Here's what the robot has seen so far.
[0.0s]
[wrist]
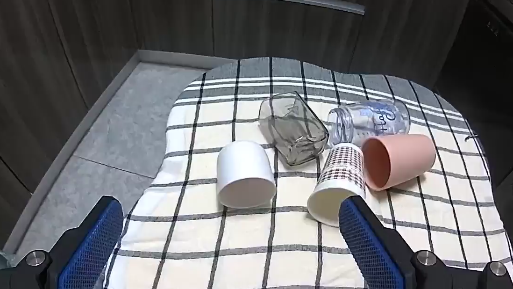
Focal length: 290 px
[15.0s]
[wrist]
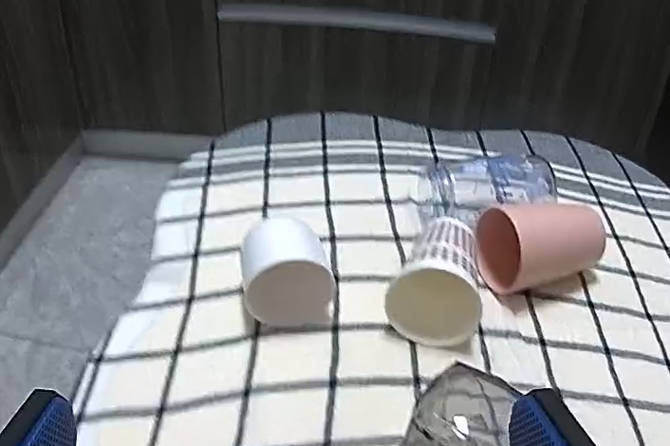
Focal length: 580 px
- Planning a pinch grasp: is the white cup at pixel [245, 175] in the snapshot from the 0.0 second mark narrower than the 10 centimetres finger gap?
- yes
